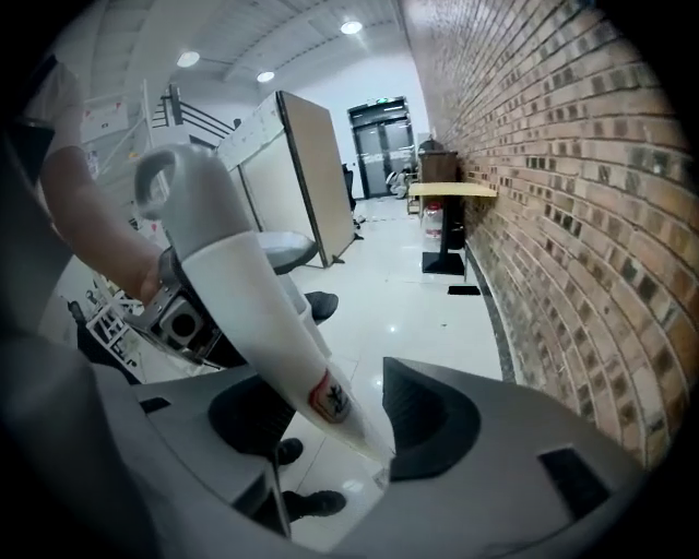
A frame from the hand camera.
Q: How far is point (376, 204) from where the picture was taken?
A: around 4.333m
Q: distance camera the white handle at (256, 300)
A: around 0.059m
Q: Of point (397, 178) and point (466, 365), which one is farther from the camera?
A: point (397, 178)
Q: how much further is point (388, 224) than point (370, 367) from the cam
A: around 1.893m
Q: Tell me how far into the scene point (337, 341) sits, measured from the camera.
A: around 0.991m
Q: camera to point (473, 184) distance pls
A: around 1.065m
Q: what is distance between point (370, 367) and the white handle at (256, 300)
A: around 0.903m
